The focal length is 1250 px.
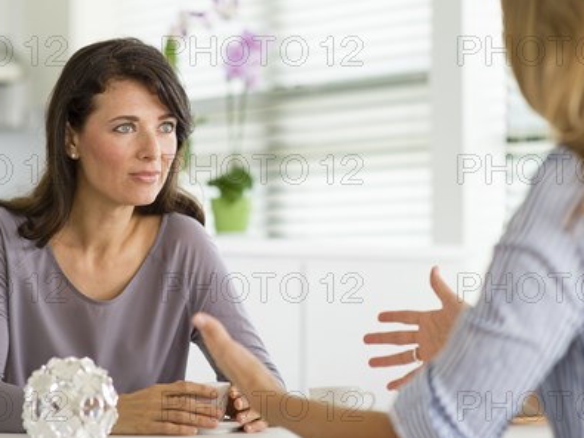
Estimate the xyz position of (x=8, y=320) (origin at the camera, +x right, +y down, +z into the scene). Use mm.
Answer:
(-476, 170, 2103)

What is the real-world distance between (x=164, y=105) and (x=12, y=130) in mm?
3473

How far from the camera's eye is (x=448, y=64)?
3.76 metres

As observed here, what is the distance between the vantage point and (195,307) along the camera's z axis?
7.28 ft

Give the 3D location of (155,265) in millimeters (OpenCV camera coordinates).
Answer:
(-239, 82, 2201)

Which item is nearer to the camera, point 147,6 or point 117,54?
point 117,54

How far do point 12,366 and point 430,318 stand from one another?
79 cm

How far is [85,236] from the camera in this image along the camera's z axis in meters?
2.21

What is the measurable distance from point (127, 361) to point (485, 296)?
1042 mm

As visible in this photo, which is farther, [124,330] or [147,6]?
[147,6]

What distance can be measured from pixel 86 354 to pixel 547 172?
112 cm

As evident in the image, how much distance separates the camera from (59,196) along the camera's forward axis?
2.22 meters

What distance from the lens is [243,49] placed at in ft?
11.8

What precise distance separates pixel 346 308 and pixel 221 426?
159 centimetres

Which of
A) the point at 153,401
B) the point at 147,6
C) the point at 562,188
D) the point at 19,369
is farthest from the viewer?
the point at 147,6

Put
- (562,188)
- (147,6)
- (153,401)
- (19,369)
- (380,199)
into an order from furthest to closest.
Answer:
(147,6), (380,199), (19,369), (153,401), (562,188)

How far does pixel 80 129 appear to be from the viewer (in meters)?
2.23

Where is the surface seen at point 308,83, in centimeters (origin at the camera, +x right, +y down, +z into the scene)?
(6, -48, 439)

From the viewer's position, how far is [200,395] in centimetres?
171

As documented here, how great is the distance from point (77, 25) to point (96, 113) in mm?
2879

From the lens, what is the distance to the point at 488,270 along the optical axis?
4.08 feet

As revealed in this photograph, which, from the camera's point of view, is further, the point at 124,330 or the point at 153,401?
the point at 124,330

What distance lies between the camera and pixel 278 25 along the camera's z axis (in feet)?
14.9
